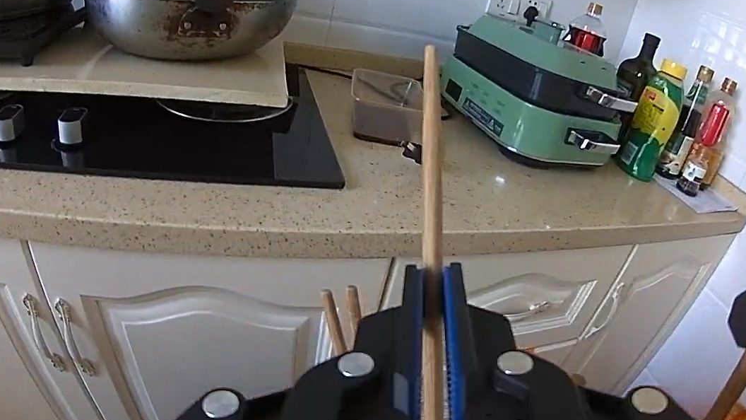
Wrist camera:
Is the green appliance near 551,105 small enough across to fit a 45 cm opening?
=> Yes.
